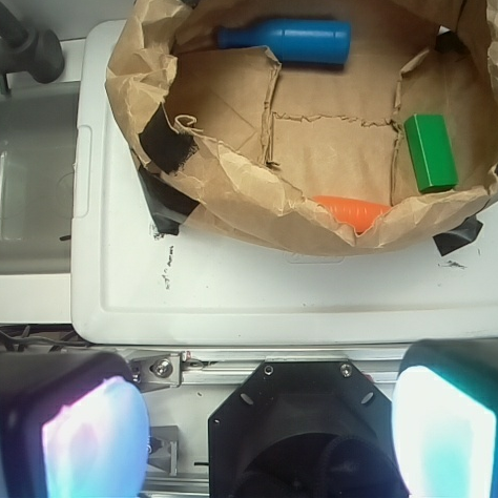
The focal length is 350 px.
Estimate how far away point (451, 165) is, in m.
0.268
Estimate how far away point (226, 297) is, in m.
0.280
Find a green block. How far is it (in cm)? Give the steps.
Location: (429, 145)
Edges: (411, 157), (450, 148)
Size in pixels = √((450 - 411)² + (157 - 148)²) = 40 px
True size ≈ 3.1 cm
Distance = focal length · true size / size in pixels = 350 · 3.1 / 40 = 27.1 cm
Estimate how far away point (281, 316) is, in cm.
27.7
